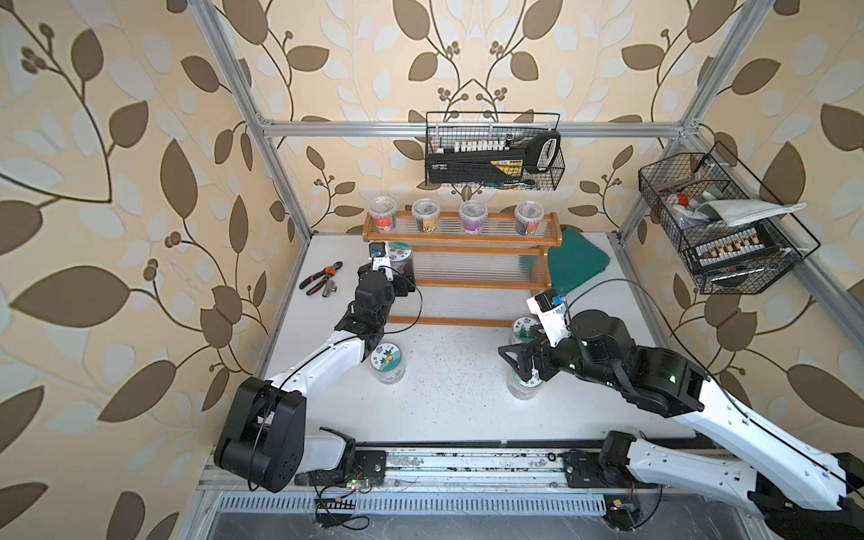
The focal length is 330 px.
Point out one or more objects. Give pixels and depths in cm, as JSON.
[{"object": "black yellow tool in basket", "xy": [504, 162], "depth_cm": 82.6}, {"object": "green plastic tool case", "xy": [572, 264], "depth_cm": 76.8}, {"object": "orange black pliers", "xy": [324, 278], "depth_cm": 109.8}]
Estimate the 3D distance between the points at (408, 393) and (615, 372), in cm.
56.2
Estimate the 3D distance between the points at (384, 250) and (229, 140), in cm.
52.1
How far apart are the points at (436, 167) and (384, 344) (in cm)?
47.7
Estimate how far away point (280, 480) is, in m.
0.423
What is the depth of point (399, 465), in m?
0.765
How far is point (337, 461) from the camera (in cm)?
63.2
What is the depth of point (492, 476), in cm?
74.5
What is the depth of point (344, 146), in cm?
99.5
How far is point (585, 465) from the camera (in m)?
0.751
